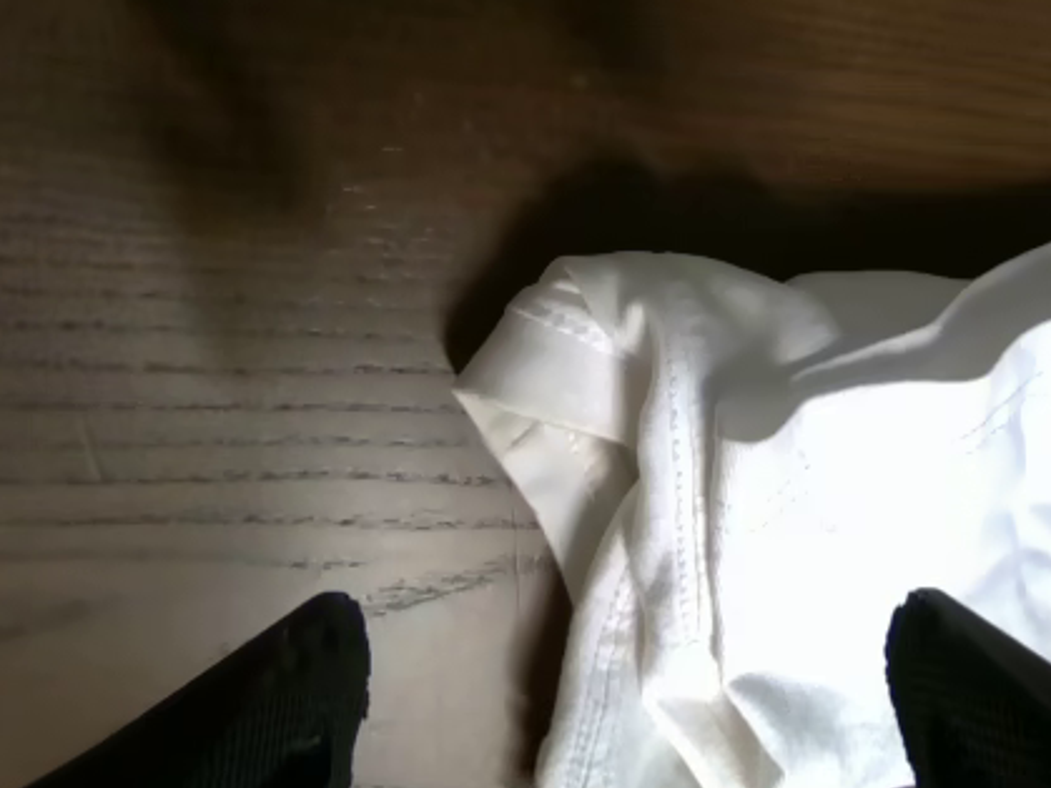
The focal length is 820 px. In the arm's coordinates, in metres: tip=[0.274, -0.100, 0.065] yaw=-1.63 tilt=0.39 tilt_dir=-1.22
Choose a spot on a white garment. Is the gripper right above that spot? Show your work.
White garment: at (1044, 440)
Going straight down, the gripper lands at: (494, 416)
Offset right in the image ≈ 0.117 m
Offset up in the image ≈ -0.011 m
Image right, in the arm's axes = (cos(yaw), sin(yaw)) = (cos(-1.63), sin(-1.63)) = (-0.059, -0.998)
Image up, in the arm's axes = (-sin(yaw), cos(yaw)) = (0.998, -0.059)
Move = offset right × image right + offset up × image up = 0.117 × (-0.059, -0.998) + (-0.011) × (0.998, -0.059) = (-0.018, -0.116) m
New position = tip + move = (0.274, -0.100) + (-0.018, -0.116) = (0.256, -0.216) m
Length of the move = √((-0.018)² + (-0.116)²) = 0.117 m
Lined up (within 0.02 m)? 0.117 ≥ 0.02, so no
